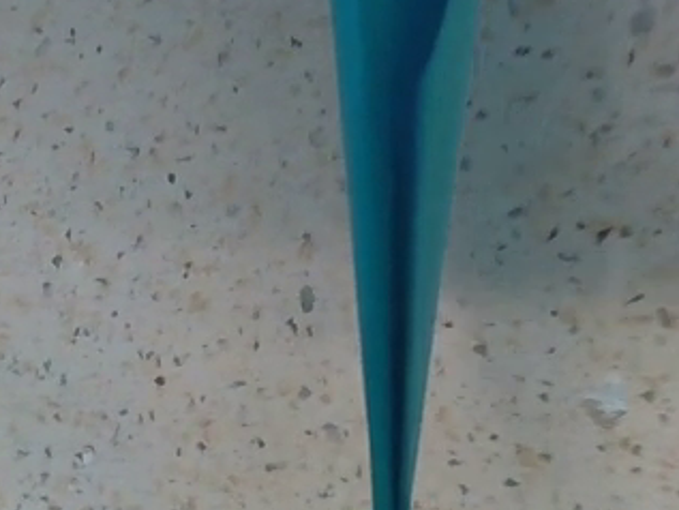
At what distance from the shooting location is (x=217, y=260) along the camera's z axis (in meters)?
0.185

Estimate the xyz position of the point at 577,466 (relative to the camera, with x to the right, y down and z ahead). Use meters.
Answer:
(0.046, 0.040, 0.158)

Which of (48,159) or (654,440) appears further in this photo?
(48,159)

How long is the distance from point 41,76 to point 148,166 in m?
0.037

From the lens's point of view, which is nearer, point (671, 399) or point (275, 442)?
point (671, 399)

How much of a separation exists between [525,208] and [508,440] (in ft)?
0.149

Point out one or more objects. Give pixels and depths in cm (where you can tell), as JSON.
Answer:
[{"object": "speckled desk", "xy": [26, 166], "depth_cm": 20.3}, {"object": "folded teal paper", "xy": [399, 61]}]

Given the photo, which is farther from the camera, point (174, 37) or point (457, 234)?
point (174, 37)

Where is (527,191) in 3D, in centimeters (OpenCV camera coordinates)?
(3.6, -1.2, 15.9)

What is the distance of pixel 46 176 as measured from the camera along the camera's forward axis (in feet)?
0.658

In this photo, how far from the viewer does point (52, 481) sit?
0.204 metres

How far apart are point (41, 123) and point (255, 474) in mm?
96

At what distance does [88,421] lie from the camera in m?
0.199

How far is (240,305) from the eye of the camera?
0.600 feet

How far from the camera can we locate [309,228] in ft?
0.578

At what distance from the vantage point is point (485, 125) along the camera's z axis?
0.161 meters

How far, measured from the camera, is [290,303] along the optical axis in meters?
0.179
